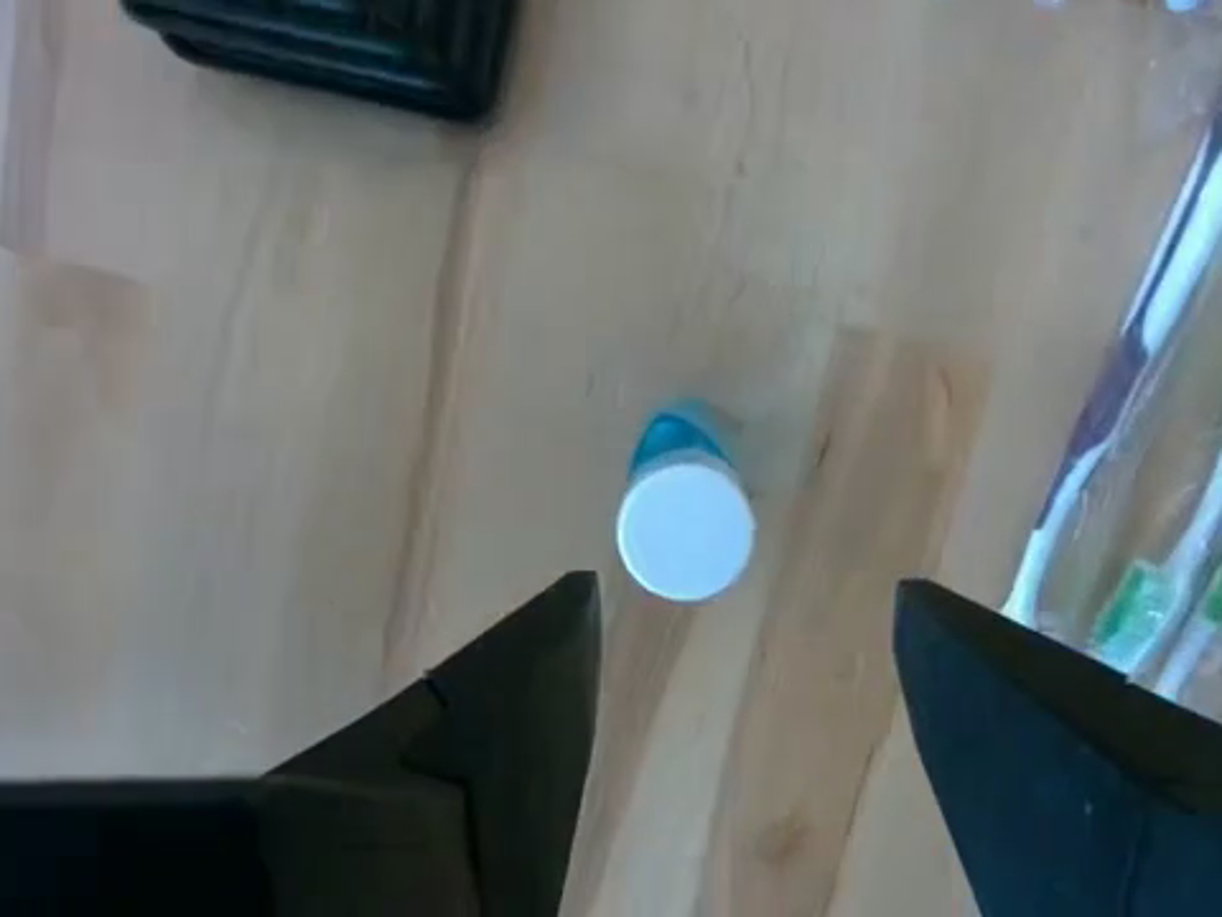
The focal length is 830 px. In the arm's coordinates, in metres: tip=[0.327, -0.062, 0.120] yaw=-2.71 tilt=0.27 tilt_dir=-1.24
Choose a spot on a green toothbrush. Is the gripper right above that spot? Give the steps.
Green toothbrush: at (1144, 612)
Spot straight below the gripper: (733, 573)
Offset right in the image ≈ 0.122 m
Offset up in the image ≈ -0.031 m
Image right, in the arm's axes = (cos(yaw), sin(yaw)) = (cos(-2.71), sin(-2.71)) = (-0.908, -0.418)
Image up, in the arm's axes = (-sin(yaw), cos(yaw)) = (0.418, -0.908)
Move = offset right * image right + offset up * image up = 0.122 * (-0.908, -0.418) + (-0.031) * (0.418, -0.908) = (-0.124, -0.023) m
Goal = tip + move = (0.327, -0.062) + (-0.124, -0.023) = (0.203, -0.085) m
Distance to move = sqrt((-0.124)^2 + (-0.023)^2) = 0.126 m
Lined up (within 0.02 m)? 0.126 >= 0.02, so no
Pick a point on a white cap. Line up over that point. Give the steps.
White cap: at (686, 526)
Spot straight below the gripper: (733, 573)
Offset right in the image ≈ -0.008 m
Offset up in the image ≈ 0.007 m
Image right, in the arm's axes = (cos(yaw), sin(yaw)) = (cos(-2.71), sin(-2.71)) = (-0.908, -0.418)
Image up, in the arm's axes = (-sin(yaw), cos(yaw)) = (0.418, -0.908)
Move = offset right * image right + offset up * image up = -0.008 * (-0.908, -0.418) + 0.007 * (0.418, -0.908) = (0.010, -0.003) m
Goal = tip + move = (0.327, -0.062) + (0.010, -0.003) = (0.337, -0.065) m
Distance to move = sqrt(0.010^2 + (-0.003)^2) = 0.010 m
Lined up to begin with (within 0.02 m)? 0.010 < 0.02, so yes
